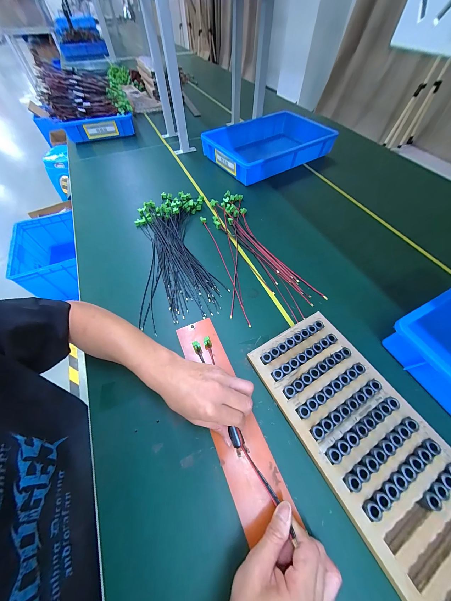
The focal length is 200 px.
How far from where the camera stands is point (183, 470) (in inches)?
11.73

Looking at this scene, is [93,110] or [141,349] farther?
[93,110]

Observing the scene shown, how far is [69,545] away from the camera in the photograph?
24.6cm

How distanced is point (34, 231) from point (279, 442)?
1.323 meters

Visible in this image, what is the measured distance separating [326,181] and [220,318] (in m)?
0.610

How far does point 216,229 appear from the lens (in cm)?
57.3

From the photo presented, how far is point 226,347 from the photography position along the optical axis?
0.396 meters

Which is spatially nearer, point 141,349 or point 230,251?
point 141,349

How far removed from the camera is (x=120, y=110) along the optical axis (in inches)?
30.88

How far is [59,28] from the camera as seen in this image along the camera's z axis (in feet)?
4.694

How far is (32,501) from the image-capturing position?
0.216 meters

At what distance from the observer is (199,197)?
626 mm

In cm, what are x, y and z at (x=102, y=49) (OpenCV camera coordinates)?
(-76.9, -157.4, 127.2)

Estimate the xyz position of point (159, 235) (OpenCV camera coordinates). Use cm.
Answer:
(-17.7, -17.5, 54.4)

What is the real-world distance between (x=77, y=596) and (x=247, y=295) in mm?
468

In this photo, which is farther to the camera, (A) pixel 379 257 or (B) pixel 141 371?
(A) pixel 379 257

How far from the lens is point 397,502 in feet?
0.847

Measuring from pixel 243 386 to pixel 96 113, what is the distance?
1096 mm

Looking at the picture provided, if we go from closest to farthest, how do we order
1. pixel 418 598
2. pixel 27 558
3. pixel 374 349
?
pixel 27 558, pixel 418 598, pixel 374 349

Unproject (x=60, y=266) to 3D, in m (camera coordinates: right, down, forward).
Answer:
(-0.688, -0.141, 0.844)

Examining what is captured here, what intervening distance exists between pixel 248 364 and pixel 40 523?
31.5cm

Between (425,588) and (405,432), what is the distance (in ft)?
0.489

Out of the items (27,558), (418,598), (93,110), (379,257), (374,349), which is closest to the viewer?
(27,558)
